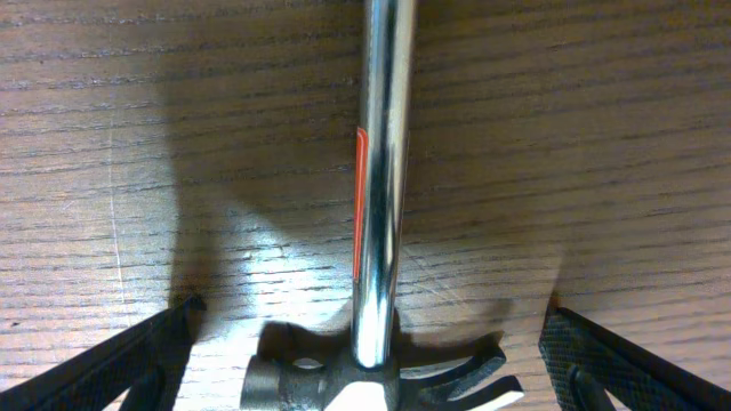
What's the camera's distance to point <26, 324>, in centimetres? 9.8
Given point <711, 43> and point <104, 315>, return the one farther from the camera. point <104, 315>
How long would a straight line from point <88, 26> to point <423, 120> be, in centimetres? 6.7
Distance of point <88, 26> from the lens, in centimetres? 7.0
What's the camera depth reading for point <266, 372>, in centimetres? 9.1
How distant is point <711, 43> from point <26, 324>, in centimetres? 17.0
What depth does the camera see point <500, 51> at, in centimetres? 7.0
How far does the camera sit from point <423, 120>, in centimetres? 7.6
